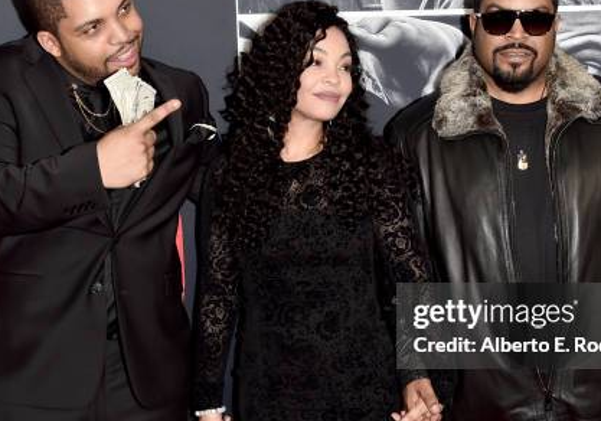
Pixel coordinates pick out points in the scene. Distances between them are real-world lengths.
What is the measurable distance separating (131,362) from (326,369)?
0.57m

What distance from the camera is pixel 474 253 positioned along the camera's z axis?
2555 mm

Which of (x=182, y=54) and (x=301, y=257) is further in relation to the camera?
(x=182, y=54)

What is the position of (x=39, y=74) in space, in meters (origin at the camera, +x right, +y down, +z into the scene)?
(-0.74, -0.38, 2.39)

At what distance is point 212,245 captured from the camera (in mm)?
2479

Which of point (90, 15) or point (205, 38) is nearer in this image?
point (90, 15)

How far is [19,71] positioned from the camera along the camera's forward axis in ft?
7.81

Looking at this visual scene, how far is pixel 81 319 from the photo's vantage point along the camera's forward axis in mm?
2387

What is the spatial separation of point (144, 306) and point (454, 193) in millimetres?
997

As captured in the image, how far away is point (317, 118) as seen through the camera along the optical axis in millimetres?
2414

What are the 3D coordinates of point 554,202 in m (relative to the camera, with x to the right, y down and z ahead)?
(0.77, -0.02, 2.52)

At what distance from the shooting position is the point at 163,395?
8.24 ft

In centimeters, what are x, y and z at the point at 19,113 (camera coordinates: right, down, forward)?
(-77, -27, 233)

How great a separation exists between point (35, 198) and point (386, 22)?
1.61 m

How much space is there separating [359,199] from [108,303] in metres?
0.78

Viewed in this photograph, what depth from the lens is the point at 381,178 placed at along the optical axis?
242 cm

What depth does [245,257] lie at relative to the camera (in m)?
2.40

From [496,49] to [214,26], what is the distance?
42.9 inches

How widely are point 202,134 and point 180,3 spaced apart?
2.30ft

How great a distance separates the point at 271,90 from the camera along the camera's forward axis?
8.01 ft
